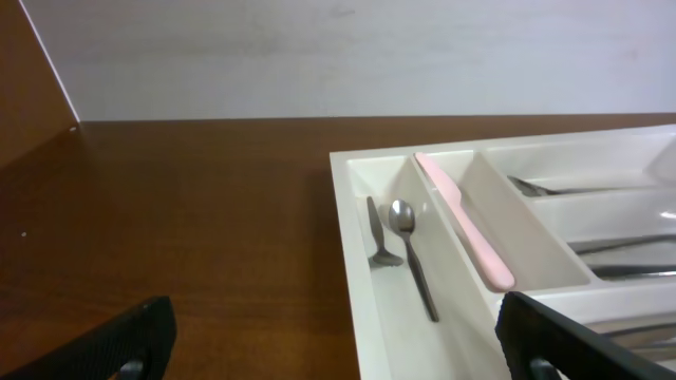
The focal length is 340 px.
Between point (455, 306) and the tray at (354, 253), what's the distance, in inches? 3.7
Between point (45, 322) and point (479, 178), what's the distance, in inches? 17.4
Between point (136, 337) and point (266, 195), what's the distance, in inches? 13.9
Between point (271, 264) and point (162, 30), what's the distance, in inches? 18.0
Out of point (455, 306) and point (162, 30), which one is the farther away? point (162, 30)
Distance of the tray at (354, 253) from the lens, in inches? 11.1
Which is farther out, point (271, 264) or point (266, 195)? point (266, 195)
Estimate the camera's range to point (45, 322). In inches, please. 11.4
